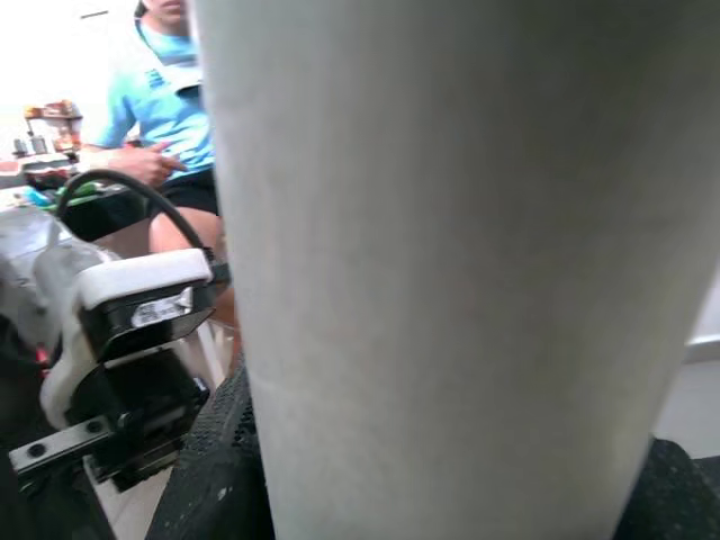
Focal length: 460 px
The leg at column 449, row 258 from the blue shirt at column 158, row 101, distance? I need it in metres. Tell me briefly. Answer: About 1.110 metres apart.
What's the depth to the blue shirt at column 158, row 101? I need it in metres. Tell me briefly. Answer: Around 0.993 metres.
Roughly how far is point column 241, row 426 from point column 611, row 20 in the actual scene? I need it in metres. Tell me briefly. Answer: Looks like 0.063 metres.
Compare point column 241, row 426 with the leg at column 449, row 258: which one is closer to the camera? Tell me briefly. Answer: Should be the leg at column 449, row 258.
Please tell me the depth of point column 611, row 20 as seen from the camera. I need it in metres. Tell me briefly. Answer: About 0.037 metres from the camera.
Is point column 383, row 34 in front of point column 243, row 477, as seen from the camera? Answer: yes
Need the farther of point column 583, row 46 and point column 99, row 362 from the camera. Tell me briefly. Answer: Point column 99, row 362 lies farther out.
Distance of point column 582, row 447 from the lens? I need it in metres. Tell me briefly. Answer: It's 0.055 metres away.
